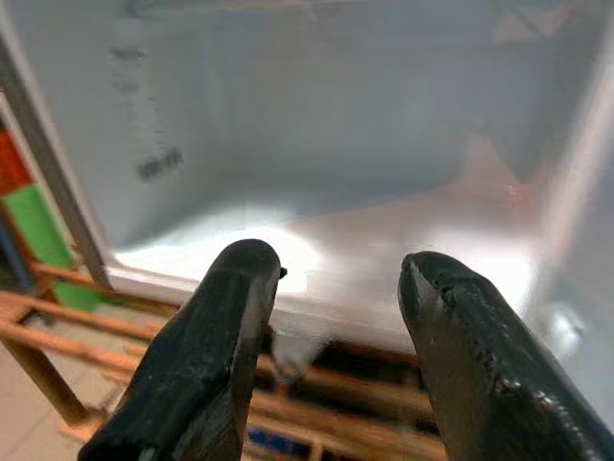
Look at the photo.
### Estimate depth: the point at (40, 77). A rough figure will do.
255 millimetres.

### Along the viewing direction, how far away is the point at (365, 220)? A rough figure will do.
385 millimetres.

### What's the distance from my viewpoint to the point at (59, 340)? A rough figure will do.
334 millimetres.

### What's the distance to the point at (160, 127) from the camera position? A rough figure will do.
353 millimetres.

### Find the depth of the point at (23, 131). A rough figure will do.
272 millimetres.

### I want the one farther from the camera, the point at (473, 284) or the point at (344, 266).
The point at (344, 266).

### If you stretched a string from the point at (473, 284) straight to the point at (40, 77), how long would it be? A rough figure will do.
294 millimetres.

